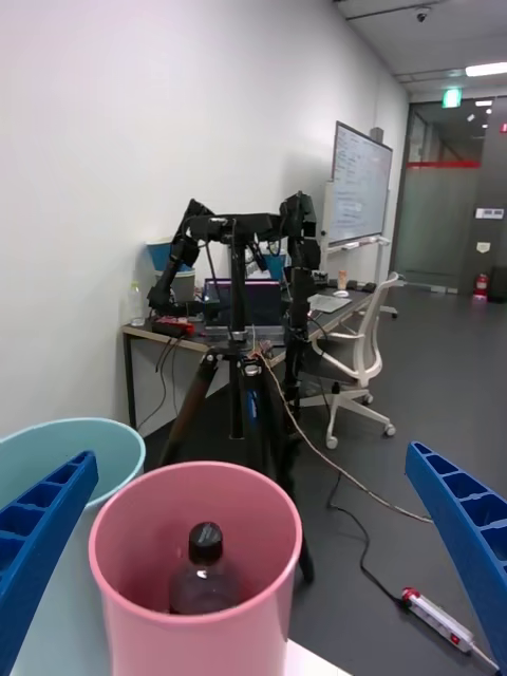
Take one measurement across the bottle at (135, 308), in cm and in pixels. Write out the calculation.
True span ≈ 21.3 cm
Edge pixels: (133, 281), (137, 325)
Span in pixels = √((137 − 133)² + (325 − 281)²) = 44 px
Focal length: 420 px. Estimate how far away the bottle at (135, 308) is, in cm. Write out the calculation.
Distance from the camera = focal length × true span / span in pixels = 420 × 21.3 / 44 = 203.3 cm
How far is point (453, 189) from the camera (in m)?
6.052
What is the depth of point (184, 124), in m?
2.094
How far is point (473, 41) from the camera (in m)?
4.338
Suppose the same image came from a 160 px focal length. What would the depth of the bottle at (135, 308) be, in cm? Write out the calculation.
Distance from the camera = focal length × true span / span in pixels = 160 × 21.3 / 44 = 77.5 cm
